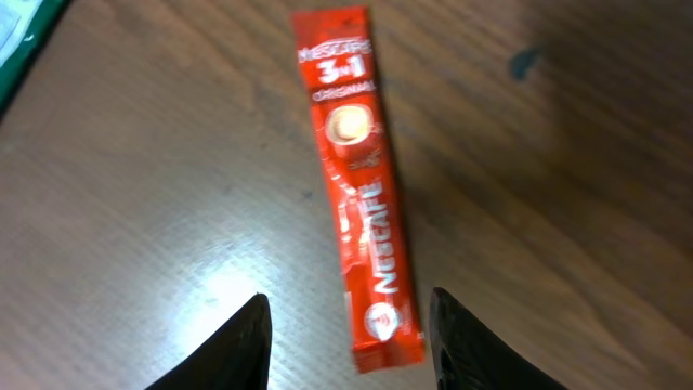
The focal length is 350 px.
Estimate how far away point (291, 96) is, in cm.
16.1
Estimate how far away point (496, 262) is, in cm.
15.3
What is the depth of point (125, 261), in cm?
17.0
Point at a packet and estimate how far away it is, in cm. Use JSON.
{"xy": [332, 31], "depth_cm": 15.5}
